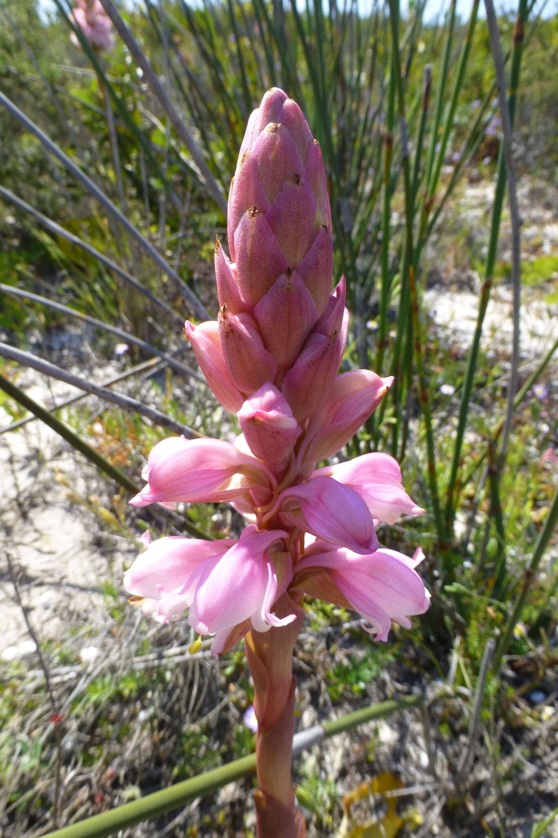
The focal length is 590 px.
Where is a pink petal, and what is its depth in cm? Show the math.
Location: (198, 472)
Edge pixels: (148, 475), (265, 467)
Span in the image = √((265 − 148)² + (475 − 467)²) = 117 px
Physical span ≈ 2.9 cm
Depth = focal length × physical span ÷ span in the image = 590 × 2.9 ÷ 117 = 14.6 cm
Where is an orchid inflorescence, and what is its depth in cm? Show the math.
Location: (279, 423)
Edge pixels: (279, 92), (279, 624)
Span in the image = 624 − 92 = 532 px
Physical span ≈ 13.0 cm
Depth = focal length × physical span ÷ span in the image = 590 × 13.0 ÷ 532 = 14.4 cm
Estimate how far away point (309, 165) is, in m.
0.141
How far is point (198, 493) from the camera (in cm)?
14.6
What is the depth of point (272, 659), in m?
0.156
